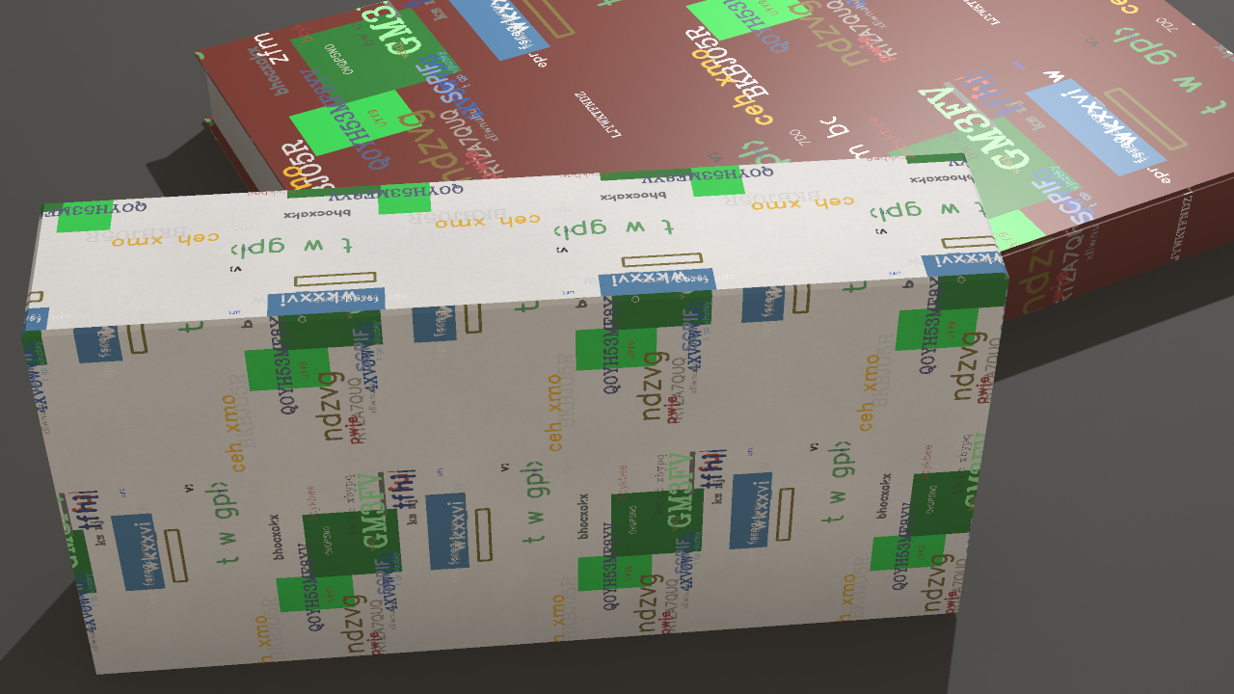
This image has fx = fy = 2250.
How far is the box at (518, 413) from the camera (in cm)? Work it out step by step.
Real size ~ 17.5 cm
Edge pixels: (44, 440), (992, 387)
Apparent size = sqrt((992 - 44)**2 + (440 - 387)**2) = 949 px
Depth = focal length * real size / apparent size = 2250 * 17.5 / 949 = 41.5 cm
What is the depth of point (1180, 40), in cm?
58.7
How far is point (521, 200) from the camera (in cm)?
42.1
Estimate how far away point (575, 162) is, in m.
0.545
